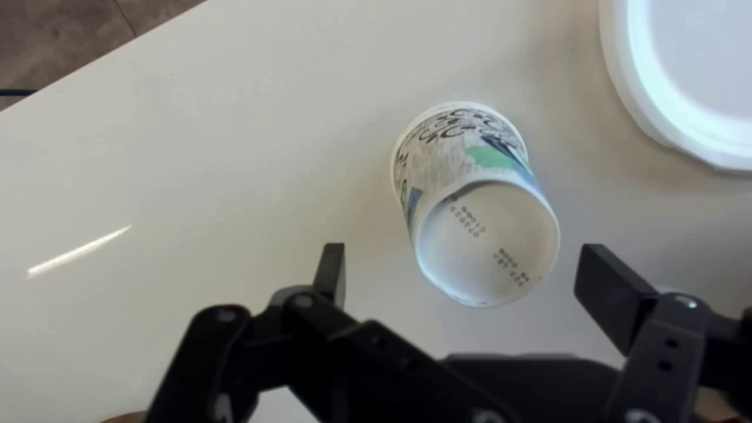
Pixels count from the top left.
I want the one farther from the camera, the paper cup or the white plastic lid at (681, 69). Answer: The white plastic lid
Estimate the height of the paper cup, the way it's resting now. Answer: About 13.3cm
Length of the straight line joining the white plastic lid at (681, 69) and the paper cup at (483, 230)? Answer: About 19.8cm
